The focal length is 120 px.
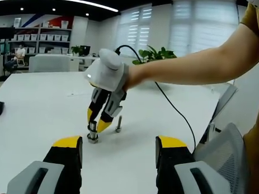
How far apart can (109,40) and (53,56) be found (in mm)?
4175

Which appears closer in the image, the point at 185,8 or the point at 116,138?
the point at 116,138

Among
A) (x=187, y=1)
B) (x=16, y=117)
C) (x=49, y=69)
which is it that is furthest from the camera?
(x=187, y=1)

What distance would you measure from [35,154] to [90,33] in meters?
5.968

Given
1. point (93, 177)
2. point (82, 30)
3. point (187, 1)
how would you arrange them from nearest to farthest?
point (93, 177) < point (187, 1) < point (82, 30)

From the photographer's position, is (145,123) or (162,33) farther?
(162,33)

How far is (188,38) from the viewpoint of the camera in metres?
2.234

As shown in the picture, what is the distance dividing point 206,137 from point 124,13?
4.754 meters

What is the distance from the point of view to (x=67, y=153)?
0.247ft

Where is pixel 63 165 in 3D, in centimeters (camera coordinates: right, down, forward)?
(-4.3, 4.8, 6.2)

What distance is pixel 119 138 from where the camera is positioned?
0.359m

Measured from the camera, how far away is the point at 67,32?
4.124 meters

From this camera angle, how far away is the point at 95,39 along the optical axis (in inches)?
206.41

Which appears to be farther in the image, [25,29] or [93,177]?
[25,29]

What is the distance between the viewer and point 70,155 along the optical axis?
0.074m

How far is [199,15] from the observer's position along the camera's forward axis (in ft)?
6.193

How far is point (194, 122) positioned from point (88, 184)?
0.550 meters

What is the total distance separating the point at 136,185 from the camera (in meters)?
0.211

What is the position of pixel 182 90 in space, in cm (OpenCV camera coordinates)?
(56.8, -5.4, 117.1)

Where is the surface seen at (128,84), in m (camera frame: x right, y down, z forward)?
(-0.002, -0.029, 0.266)

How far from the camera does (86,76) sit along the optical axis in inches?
8.91

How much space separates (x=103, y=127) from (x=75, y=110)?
0.761 ft

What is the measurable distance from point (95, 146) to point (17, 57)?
420.5 centimetres
